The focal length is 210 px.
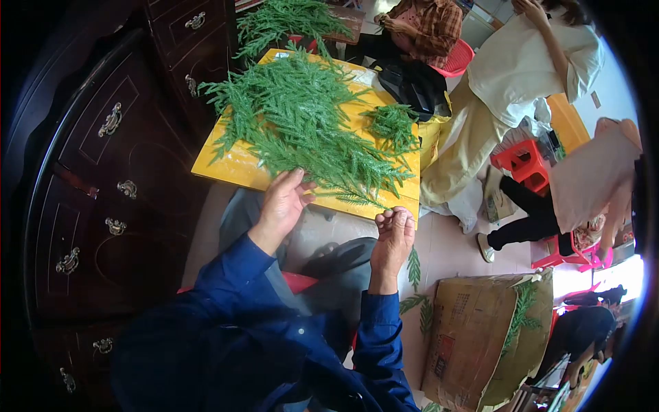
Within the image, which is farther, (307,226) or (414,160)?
(307,226)

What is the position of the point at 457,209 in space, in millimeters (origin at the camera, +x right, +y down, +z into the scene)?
(759, 9, 1046)

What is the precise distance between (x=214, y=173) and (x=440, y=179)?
95.9 cm

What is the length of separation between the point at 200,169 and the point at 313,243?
627mm

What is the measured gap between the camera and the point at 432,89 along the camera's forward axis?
2.000 ft

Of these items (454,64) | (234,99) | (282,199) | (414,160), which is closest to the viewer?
(282,199)

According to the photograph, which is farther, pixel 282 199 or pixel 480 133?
pixel 480 133

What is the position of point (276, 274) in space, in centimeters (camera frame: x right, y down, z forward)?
(-11.3, 15.4, 46.5)

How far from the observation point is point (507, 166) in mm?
1290

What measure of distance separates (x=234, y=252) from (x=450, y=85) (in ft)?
4.415

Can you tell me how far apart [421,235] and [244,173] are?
0.956 m

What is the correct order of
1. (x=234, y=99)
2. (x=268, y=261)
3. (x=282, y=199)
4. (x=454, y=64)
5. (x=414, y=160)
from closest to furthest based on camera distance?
(x=282, y=199) < (x=268, y=261) < (x=234, y=99) < (x=414, y=160) < (x=454, y=64)

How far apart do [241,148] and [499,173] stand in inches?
54.82

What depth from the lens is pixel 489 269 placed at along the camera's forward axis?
44.08 inches

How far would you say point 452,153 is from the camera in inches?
30.78

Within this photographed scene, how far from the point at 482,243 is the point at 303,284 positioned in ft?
4.003

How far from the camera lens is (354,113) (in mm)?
584

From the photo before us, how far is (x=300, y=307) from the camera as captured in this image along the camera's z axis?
456mm

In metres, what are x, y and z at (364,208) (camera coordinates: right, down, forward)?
(0.092, 0.002, 0.496)

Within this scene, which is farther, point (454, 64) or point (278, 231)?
point (454, 64)

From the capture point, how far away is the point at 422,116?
0.601m

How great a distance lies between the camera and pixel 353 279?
47.9 cm

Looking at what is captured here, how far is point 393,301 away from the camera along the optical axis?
0.360 meters
